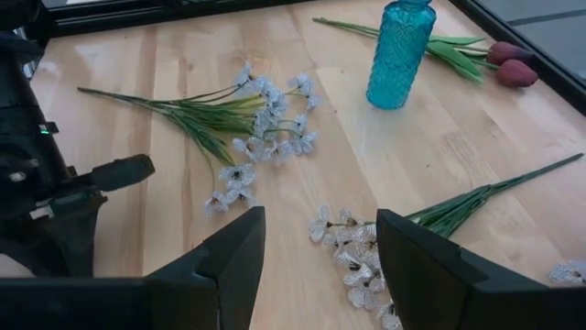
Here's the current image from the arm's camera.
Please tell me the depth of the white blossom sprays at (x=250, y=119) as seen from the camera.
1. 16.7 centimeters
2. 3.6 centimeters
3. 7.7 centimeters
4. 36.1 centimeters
4
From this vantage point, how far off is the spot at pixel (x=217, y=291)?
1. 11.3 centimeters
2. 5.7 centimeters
2
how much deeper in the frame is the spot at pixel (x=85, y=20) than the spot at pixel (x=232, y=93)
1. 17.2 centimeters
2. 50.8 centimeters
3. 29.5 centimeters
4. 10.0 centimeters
4
